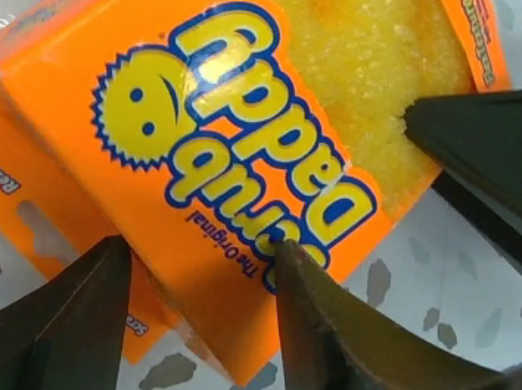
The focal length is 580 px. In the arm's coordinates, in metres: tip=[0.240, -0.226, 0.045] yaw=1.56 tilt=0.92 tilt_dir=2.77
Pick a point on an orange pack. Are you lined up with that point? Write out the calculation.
Orange pack: pixel (149, 81)
Spot straight below the gripper: (200, 254)
Offset right in the image: about -0.018 m
Offset up in the image: about 0.042 m
Image right, in the arm's axes = (cos(yaw), sin(yaw)) = (cos(1.56), sin(1.56)) = (0.011, 1.000)
Image up, in the arm's axes = (-sin(yaw), cos(yaw)) = (-1.000, 0.011)
Move = offset right * image right + offset up * image up = -0.018 * (0.011, 1.000) + 0.042 * (-1.000, 0.011) = (-0.042, -0.018) m
Goal = tip + move = (0.240, -0.226) + (-0.042, -0.018) = (0.198, -0.244) m
Length of the move = sqrt((-0.042)^2 + (-0.018)^2) = 0.046 m
Lined up (within 0.02 m)? 0.046 >= 0.02, so no
